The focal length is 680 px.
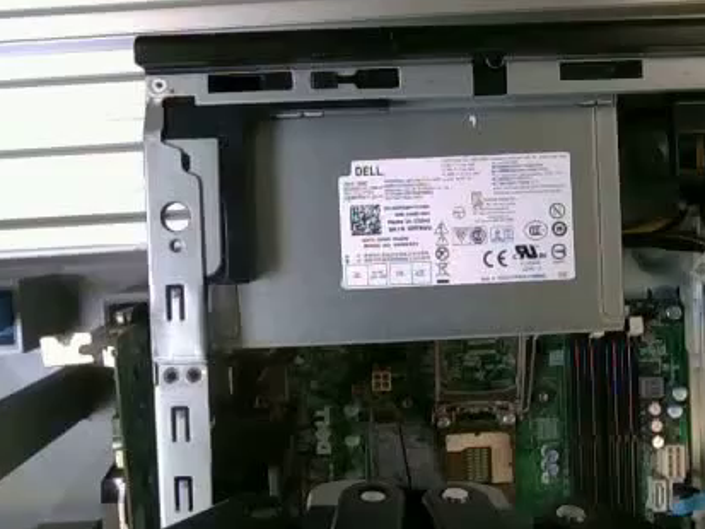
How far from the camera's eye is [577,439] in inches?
14.61

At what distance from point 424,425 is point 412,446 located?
13mm

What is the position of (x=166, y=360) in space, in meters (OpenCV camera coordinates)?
(-0.058, 0.030, 0.210)

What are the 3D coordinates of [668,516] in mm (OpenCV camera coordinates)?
(173, 138, 371)

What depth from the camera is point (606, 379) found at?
14.46 inches

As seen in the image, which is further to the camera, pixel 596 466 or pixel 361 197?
pixel 596 466

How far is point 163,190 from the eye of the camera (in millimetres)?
208

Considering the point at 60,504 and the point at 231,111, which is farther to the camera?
the point at 60,504

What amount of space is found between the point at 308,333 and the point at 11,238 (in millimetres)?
238

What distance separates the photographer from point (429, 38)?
211 mm

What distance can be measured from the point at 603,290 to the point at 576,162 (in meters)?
0.04

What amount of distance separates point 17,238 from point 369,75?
261 millimetres

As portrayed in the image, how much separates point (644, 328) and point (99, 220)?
308 mm

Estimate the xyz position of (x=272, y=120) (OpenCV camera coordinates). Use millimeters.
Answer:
(-26, -48, 221)

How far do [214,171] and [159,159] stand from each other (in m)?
0.02

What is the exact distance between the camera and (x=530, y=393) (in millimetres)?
365

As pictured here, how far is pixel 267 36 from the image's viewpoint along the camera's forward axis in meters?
0.21

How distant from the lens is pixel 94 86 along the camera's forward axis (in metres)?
0.38

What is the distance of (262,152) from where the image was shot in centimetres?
22.2

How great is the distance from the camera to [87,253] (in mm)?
377

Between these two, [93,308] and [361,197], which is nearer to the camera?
[361,197]
